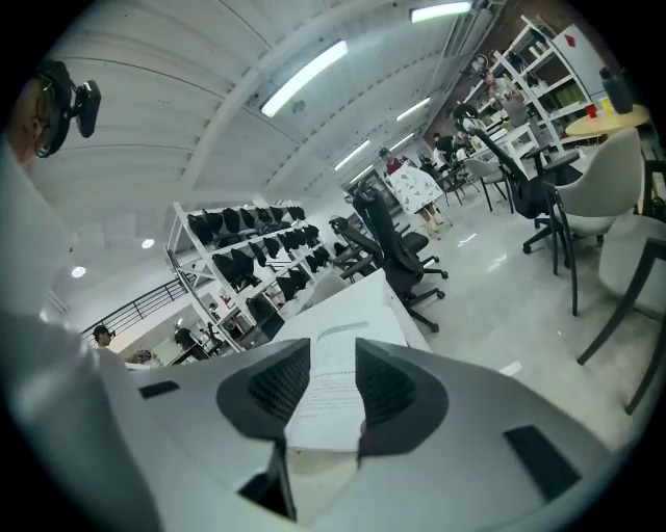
What is the depth value of the surface at [435, 272]?
=> about 1.35 m
If you measured from the camera, would the surface at [253, 249] or the surface at [400, 244] be closer?
=> the surface at [400, 244]
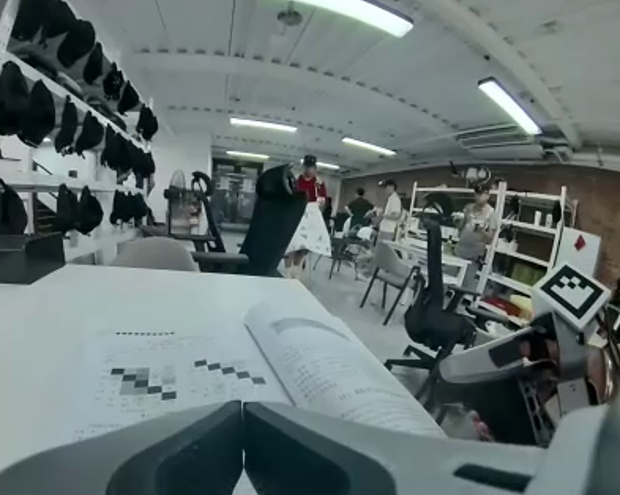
What is the depth value of the surface at [302, 275]?
=> about 3.26 m
If you measured from the camera, would the surface at [343, 115] or the surface at [417, 350] be closer?
=> the surface at [417, 350]
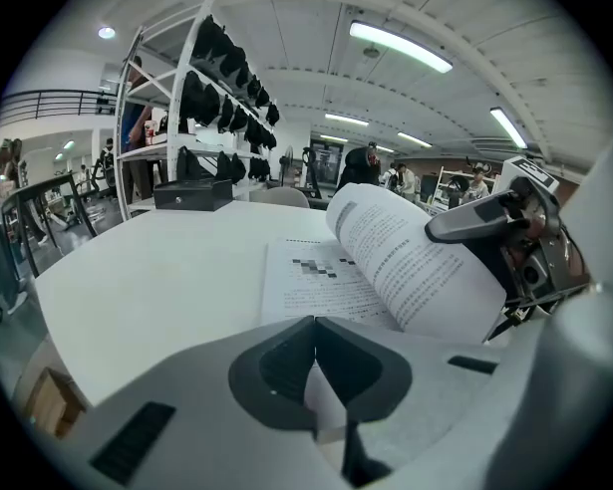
What is the depth value of the surface at [370, 117]?
=> about 3.30 m
If you measured from the camera, would the surface at [429, 126] or the surface at [303, 251] be closer?
=> the surface at [303, 251]
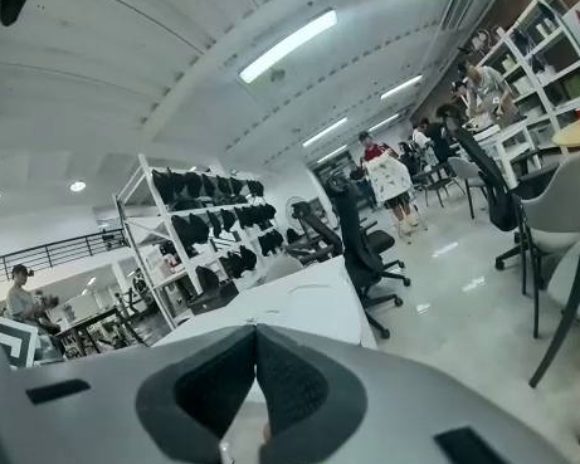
What is the depth value of the surface at [341, 67]?
=> about 2.69 m
If you measured from the camera, would the surface at [354, 283] or the surface at [281, 253] be closer?
=> the surface at [354, 283]
